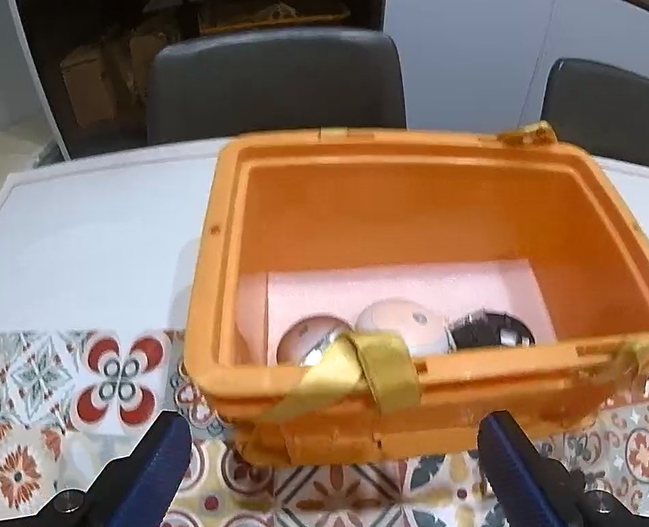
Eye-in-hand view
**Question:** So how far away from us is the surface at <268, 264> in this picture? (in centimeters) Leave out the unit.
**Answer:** 36.9

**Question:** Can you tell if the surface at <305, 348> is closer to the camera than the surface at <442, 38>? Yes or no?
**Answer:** Yes

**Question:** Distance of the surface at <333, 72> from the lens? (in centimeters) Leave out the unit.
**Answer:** 56.2

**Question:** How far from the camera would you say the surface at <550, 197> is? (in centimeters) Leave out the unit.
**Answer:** 32.0

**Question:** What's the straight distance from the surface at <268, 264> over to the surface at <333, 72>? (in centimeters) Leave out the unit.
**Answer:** 34.1

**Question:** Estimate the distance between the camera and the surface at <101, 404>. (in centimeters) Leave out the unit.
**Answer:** 30.5

